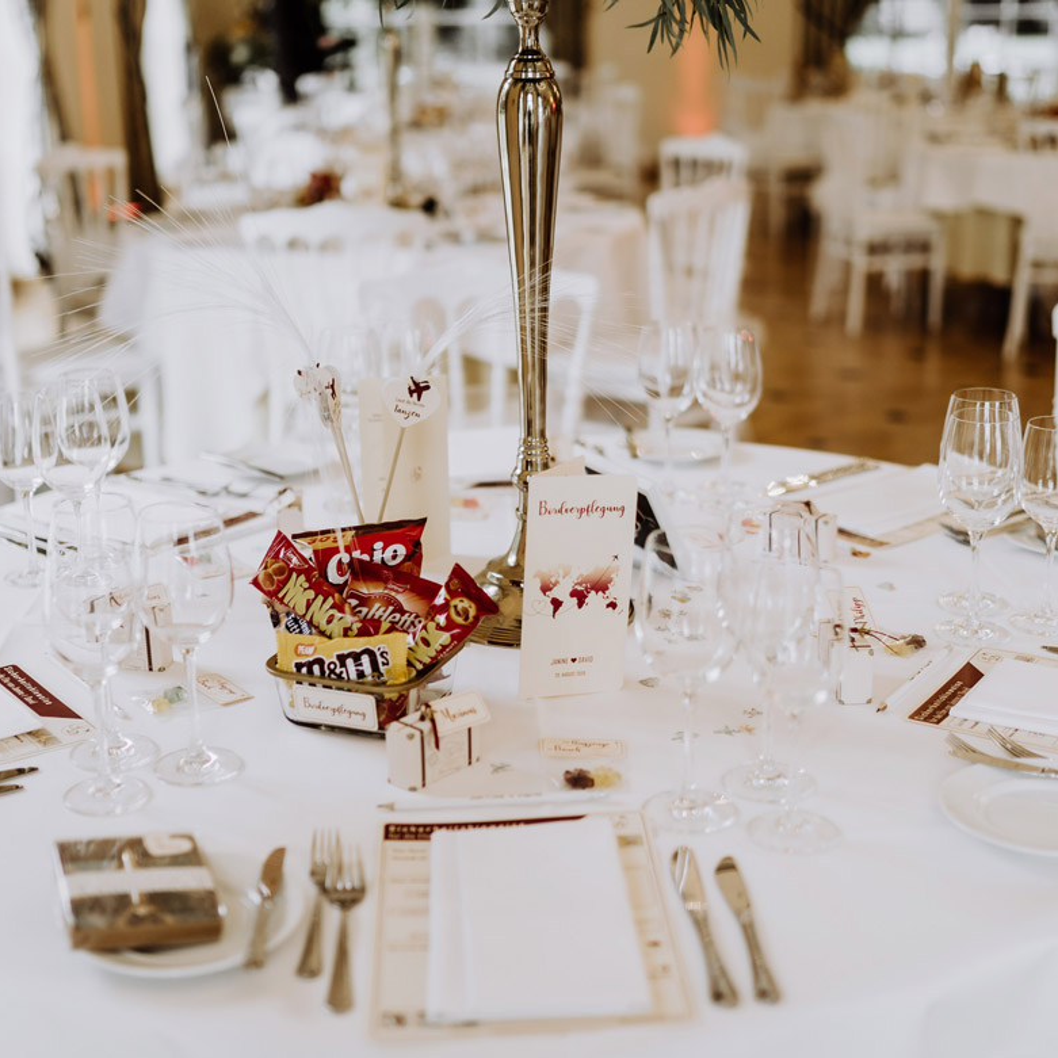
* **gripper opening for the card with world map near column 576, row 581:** 0.08 metres.
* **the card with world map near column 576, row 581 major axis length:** 0.17 metres.
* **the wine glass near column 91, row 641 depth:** 1.49 metres.
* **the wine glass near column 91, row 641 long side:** 0.22 metres.
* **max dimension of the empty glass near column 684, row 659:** 0.21 metres.
